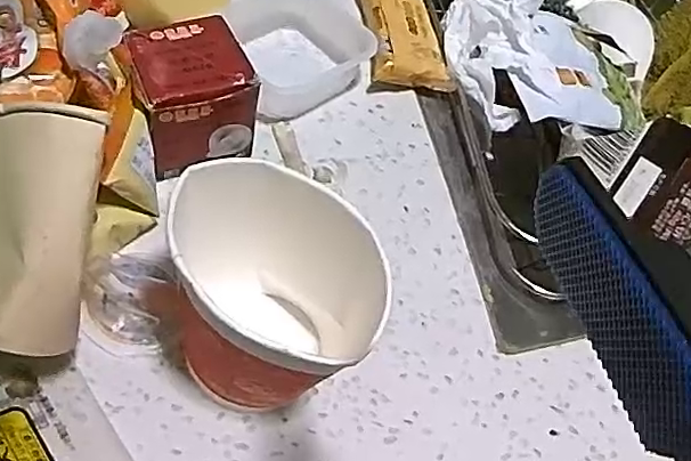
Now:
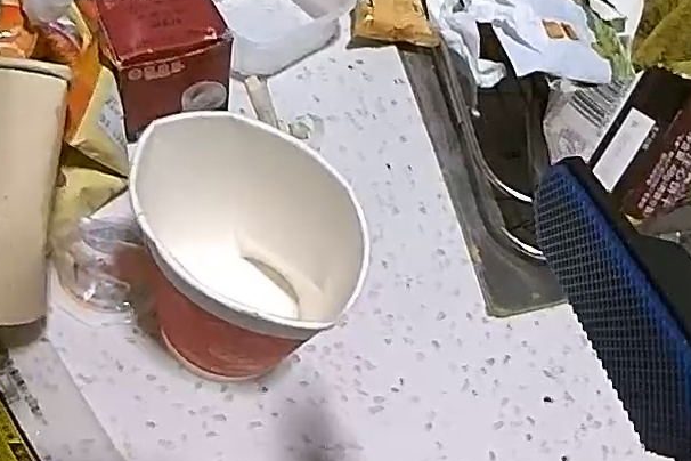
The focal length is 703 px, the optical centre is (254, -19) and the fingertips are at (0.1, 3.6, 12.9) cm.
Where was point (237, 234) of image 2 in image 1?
[261, 272]
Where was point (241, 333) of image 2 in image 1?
[266, 367]
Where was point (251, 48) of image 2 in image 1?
[276, 92]
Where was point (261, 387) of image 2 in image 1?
[282, 418]
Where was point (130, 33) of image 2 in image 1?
[160, 76]
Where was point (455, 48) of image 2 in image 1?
[471, 94]
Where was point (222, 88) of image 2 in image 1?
[248, 130]
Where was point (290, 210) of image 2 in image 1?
[313, 250]
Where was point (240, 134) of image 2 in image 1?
[267, 178]
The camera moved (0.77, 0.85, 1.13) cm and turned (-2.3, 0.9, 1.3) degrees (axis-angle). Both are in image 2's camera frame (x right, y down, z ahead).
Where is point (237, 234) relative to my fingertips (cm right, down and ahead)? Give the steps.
Same point in image 1: (261, 272)
Lens distortion: too large to triangulate
Depth ~ 23.6 cm
Right of the camera ~ -0.6 cm
Down from the camera ~ 8.9 cm
Offset = (right, down, depth) - fingertips = (-0.6, 8.9, 23.6) - (0.1, 3.6, 12.9) = (-0.7, 5.3, 10.7) cm
Between the fingers? no
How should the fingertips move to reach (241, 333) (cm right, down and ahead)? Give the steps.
Same point in image 1: (266, 367)
Lens distortion: too large to triangulate
Depth ~ 18.5 cm
Right of the camera ~ -0.4 cm
Down from the camera ~ 10.2 cm
Offset = (right, down, depth) - fingertips = (-0.4, 10.2, 18.5) - (0.1, 3.6, 12.9) = (-0.5, 6.6, 5.6) cm
Between the fingers? no
